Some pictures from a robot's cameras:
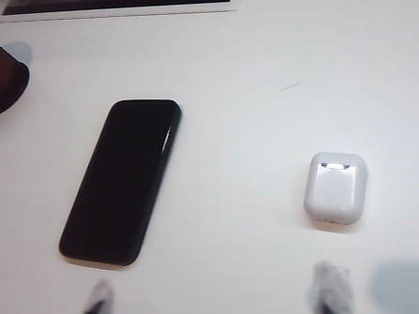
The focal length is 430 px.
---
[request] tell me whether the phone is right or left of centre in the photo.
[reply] left
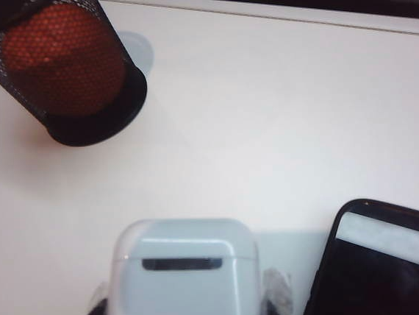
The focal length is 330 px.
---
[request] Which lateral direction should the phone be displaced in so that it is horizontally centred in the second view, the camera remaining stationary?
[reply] left
